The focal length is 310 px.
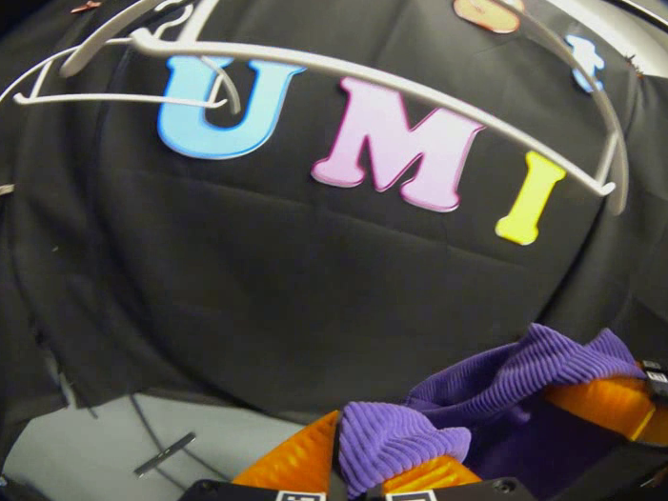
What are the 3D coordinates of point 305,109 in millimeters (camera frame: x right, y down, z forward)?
(-52, -273, 466)

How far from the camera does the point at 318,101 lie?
1.513 feet

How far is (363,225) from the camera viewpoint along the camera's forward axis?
529 millimetres

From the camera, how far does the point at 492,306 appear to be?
0.58m

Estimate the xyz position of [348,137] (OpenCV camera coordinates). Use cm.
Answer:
(2.2, -22.0, 48.9)

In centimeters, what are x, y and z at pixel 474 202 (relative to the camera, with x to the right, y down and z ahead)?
(25.9, -10.6, 51.9)

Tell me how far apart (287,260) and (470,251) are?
1.142ft

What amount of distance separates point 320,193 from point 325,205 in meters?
0.02

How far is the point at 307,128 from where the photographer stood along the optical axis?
0.48 m

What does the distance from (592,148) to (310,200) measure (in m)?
0.62

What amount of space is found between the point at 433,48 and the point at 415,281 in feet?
1.73

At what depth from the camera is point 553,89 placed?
44.0cm

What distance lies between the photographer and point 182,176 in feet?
1.64

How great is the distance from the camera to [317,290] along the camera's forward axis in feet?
1.88

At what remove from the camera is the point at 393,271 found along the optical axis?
1.836ft

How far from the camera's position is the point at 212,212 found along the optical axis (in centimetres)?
51.9

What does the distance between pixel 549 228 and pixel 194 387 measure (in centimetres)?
94.6

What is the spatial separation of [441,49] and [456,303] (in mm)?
587
